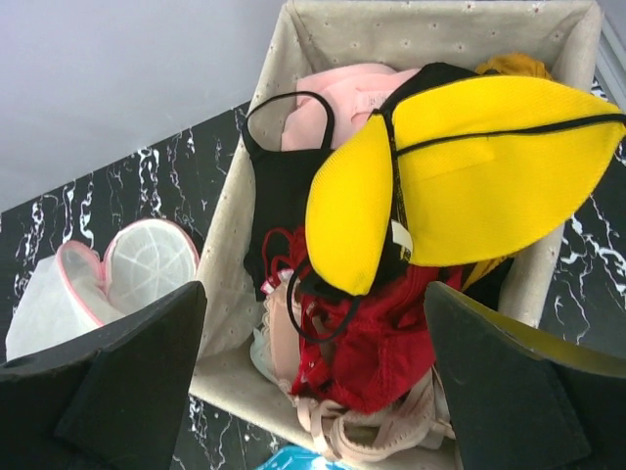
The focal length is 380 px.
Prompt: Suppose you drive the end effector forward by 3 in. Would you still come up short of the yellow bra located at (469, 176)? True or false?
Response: true

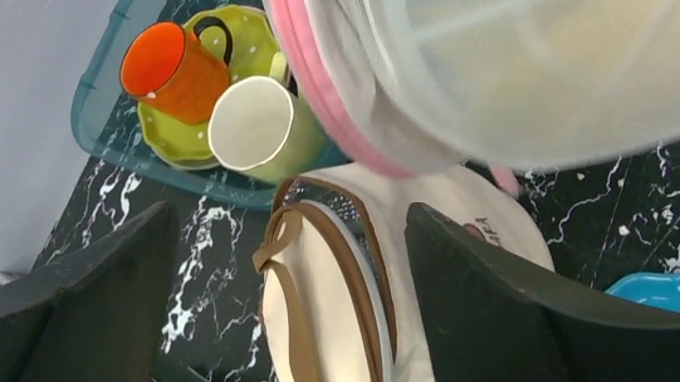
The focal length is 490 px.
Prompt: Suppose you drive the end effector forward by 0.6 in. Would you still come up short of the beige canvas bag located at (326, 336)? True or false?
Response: true

